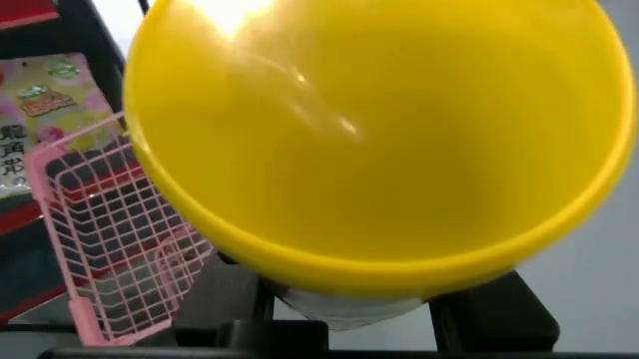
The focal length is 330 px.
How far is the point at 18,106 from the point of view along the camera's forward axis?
560 millimetres

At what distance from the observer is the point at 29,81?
542 millimetres

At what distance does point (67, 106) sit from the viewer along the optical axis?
0.585 m

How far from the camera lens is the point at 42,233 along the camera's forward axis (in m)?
0.929

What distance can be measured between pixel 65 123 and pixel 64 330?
0.679 meters

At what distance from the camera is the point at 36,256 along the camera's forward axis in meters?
0.927

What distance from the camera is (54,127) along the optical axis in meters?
0.608

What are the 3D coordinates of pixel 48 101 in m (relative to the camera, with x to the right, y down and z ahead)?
(-0.467, -0.139, 0.569)

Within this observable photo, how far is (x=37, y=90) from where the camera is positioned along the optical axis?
1.813 ft

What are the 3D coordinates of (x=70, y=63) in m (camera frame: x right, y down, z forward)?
(-0.412, -0.197, 0.546)

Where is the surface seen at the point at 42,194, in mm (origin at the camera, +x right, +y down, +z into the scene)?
(-375, 18, 447)

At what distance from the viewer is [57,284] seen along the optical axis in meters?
0.935

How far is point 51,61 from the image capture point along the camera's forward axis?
21.36 inches
